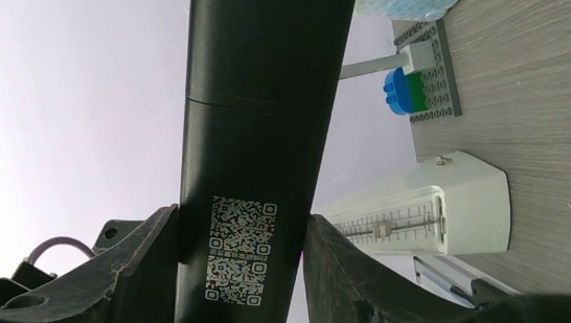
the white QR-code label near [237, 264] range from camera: 0.137 m
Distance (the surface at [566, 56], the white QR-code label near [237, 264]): 0.342 m
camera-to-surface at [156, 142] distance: 0.724 m
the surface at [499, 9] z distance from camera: 0.431 m
